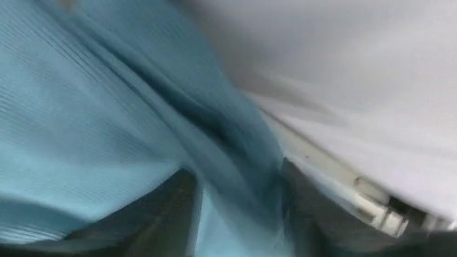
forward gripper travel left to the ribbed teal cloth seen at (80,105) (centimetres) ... 1
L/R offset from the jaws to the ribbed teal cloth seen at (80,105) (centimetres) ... left by 6
